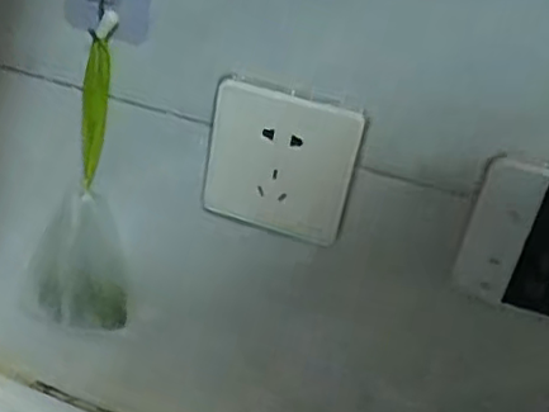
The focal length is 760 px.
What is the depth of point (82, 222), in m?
0.50
